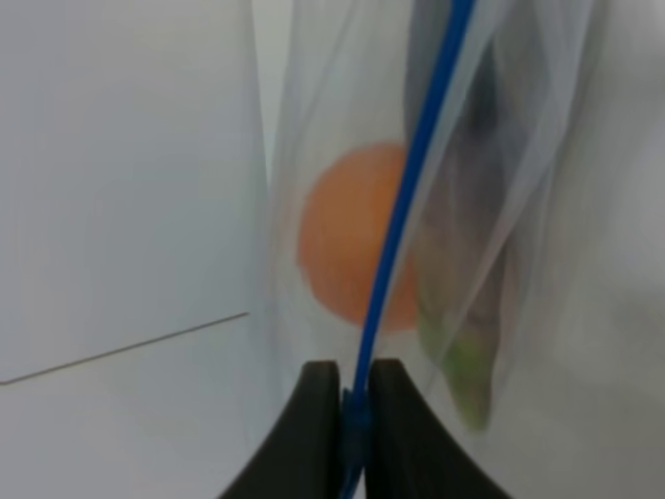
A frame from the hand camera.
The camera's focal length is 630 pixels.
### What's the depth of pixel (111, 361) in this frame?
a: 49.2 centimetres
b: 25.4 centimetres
a

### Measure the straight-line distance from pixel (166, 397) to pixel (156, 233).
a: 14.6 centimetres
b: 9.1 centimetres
a

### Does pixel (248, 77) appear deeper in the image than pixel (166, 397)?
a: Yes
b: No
b

